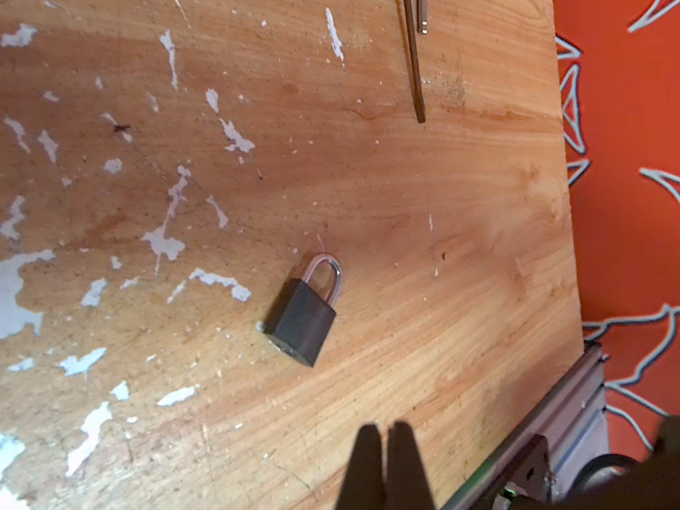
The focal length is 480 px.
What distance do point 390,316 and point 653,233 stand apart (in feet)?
1.425

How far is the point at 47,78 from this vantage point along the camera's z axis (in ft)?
0.564

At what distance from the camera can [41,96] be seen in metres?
0.171

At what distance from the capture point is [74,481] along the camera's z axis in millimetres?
190

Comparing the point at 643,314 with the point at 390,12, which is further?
the point at 643,314

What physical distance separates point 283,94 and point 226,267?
87 mm

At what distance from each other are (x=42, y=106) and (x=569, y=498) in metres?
0.195

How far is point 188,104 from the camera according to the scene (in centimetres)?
20.9

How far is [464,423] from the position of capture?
0.377 m

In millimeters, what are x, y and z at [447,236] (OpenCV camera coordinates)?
(82, -15, 358)

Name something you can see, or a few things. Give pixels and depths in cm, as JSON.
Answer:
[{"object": "lone padlock", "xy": [305, 310], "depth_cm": 24.7}]

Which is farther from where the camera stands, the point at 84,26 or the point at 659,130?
the point at 659,130

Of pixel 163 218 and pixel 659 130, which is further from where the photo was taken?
pixel 659 130

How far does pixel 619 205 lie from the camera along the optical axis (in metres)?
0.584

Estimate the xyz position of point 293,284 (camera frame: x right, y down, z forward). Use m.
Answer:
(-0.022, 0.012, 0.246)

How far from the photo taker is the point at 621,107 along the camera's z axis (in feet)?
1.836

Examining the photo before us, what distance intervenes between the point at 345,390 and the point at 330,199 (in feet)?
0.330

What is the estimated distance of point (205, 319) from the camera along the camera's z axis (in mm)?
222
